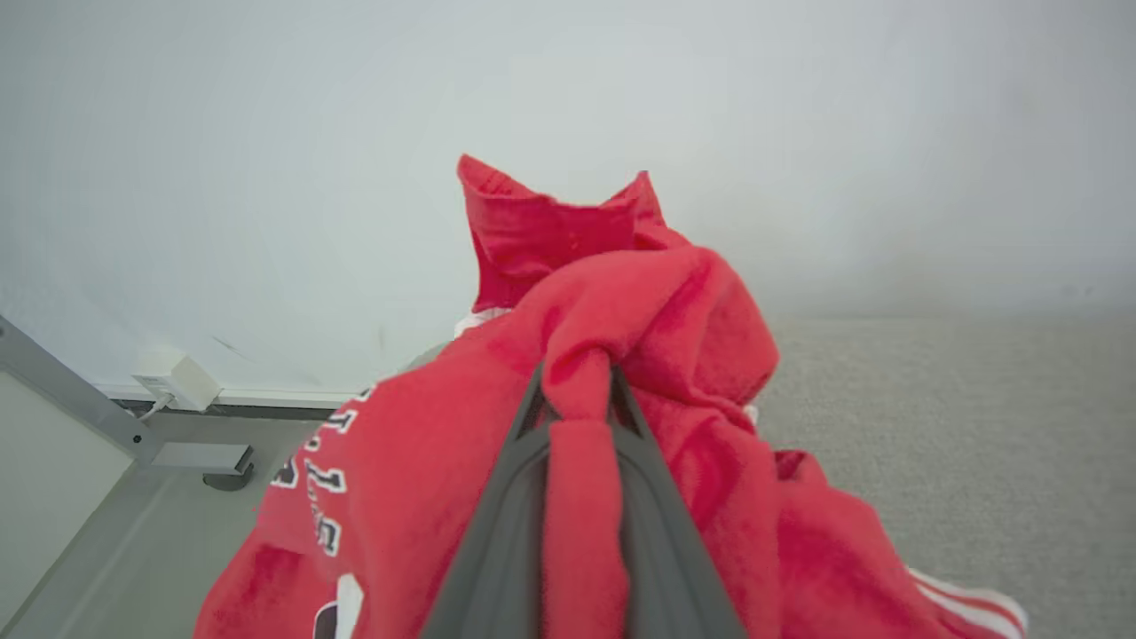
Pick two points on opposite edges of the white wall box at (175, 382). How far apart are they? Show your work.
Real size ≈ 13.4 cm
Edges: (144, 354), (206, 410)
Size in the image = √((206 - 144)² + (410 - 354)²) = 84 px
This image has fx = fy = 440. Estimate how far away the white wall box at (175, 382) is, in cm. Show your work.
Depth = focal length × real size / size in the image = 440 × 13.4 / 84 = 70.2 cm
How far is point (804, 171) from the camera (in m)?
0.362
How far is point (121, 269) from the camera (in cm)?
58.4
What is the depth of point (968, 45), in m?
0.283
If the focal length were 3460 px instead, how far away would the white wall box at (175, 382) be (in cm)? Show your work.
Depth = focal length × real size / size in the image = 3460 × 13.4 / 84 = 552.0 cm
